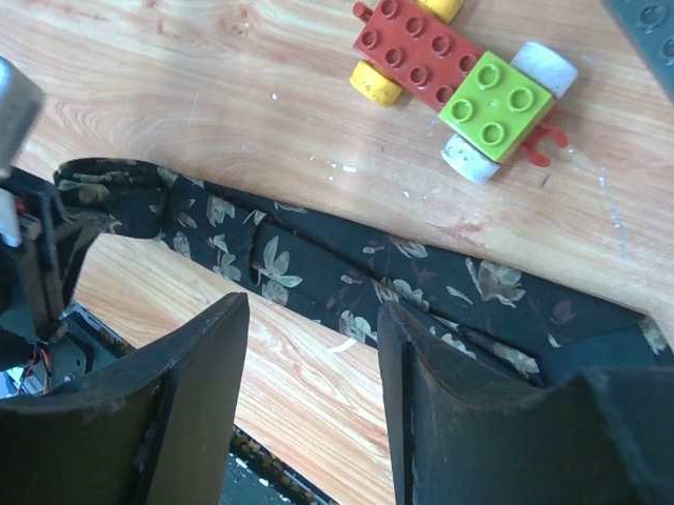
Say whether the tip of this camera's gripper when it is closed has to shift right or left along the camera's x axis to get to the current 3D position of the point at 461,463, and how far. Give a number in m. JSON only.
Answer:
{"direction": "right", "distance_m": 0.024}

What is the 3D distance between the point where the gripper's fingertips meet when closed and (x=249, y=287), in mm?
160

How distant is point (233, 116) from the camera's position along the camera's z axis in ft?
0.991

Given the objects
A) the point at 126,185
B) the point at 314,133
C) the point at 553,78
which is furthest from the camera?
the point at 126,185

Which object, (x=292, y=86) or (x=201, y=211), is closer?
(x=292, y=86)

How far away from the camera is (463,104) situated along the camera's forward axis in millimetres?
185

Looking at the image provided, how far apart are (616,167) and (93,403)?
220mm

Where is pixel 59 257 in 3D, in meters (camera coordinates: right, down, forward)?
(-0.157, 0.003, 0.251)

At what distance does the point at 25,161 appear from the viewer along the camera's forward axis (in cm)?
43.1

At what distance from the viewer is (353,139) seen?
262 mm

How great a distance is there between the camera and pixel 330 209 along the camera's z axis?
27.6 cm

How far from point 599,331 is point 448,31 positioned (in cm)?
15.3

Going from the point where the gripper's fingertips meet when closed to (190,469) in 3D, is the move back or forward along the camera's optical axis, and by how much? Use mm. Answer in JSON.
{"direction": "back", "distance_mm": 61}

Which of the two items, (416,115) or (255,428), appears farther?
(255,428)

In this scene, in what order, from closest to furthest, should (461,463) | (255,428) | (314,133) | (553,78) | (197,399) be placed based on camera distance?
(461,463)
(197,399)
(553,78)
(314,133)
(255,428)

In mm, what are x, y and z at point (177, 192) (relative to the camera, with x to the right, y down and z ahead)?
(-113, -43, 318)

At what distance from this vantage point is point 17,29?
40.8 cm

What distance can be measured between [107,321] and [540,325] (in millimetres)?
358

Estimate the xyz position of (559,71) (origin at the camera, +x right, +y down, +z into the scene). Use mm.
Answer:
(92, -75, 187)

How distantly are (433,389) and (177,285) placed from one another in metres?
0.312

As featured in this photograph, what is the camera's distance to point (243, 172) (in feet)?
0.998

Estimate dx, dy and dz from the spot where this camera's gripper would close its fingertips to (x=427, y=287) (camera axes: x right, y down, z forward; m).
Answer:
(0.057, 0.002, 0.096)

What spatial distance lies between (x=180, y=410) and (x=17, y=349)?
433 millimetres

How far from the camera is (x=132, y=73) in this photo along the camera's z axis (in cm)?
34.3

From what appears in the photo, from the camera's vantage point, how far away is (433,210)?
0.246 m

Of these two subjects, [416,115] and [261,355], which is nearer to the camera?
[416,115]

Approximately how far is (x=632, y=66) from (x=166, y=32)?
0.955 feet
